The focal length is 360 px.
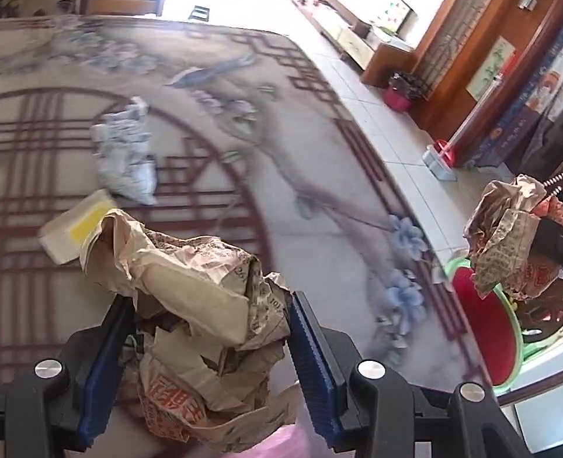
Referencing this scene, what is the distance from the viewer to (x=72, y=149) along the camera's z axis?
31.0 centimetres

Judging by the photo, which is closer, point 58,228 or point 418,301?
point 58,228

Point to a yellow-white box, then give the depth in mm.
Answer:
[73, 228], 222 mm

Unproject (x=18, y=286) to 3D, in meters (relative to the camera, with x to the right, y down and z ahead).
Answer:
(-0.197, 0.048, 0.218)

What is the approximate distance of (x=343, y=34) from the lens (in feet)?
8.62

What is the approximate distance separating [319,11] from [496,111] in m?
1.81

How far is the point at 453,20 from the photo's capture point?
6.669 ft

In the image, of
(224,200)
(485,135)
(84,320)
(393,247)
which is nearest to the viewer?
(84,320)

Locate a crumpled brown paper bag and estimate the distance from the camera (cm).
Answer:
(193, 286), 9.2 cm

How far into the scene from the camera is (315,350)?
88 mm

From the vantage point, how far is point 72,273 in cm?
24.5

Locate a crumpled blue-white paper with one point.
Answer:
[126,152]

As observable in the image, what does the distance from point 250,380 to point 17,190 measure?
0.29m

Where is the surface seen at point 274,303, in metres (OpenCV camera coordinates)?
(-0.002, 0.022, 0.107)

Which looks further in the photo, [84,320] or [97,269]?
[84,320]

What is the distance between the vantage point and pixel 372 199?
0.45 metres

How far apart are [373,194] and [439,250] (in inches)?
57.45

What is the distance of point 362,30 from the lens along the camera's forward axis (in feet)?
8.19

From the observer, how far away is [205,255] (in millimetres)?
105

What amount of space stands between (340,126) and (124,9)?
1.88 m
